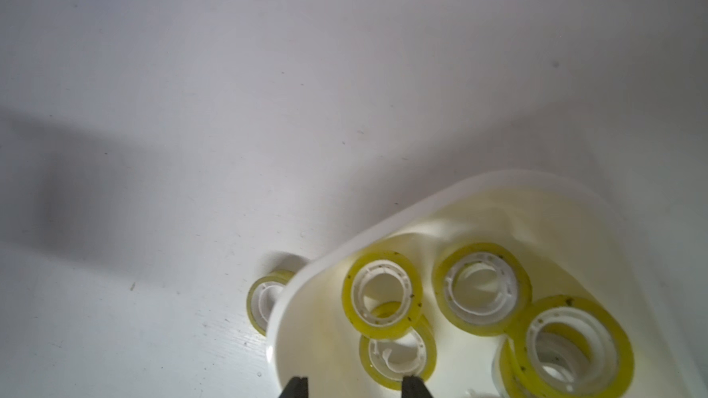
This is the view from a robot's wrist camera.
Suppose the image is rotated so its right edge becomes the top edge. Would the tape be above or below the roll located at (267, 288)? above
From the viewpoint of someone standing in front of the camera but facing away from the lens, on which side, right or left, does the tape sit relative to the roll? right
